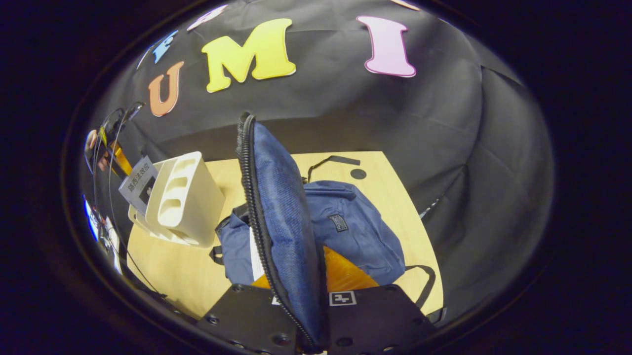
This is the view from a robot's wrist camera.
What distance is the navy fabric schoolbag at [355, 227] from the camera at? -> The depth is 13.5 inches.
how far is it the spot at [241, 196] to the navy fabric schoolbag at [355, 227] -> roughly 14.4 inches
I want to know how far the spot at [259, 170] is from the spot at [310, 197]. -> It's about 13.6 inches.
